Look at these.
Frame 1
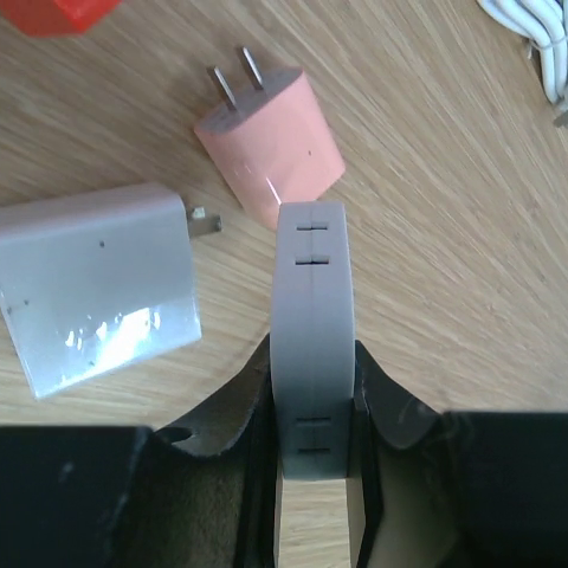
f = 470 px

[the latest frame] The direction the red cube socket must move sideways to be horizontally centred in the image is right.
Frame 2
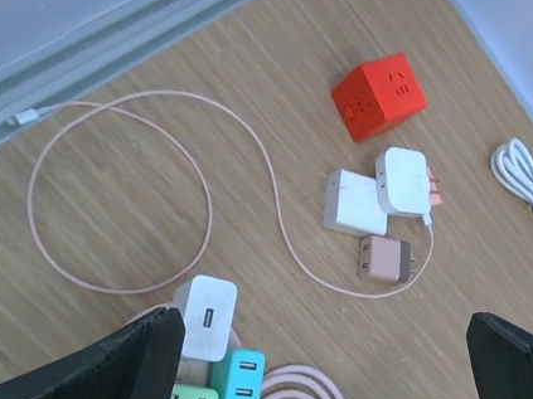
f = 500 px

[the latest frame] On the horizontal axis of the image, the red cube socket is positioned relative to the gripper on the right.
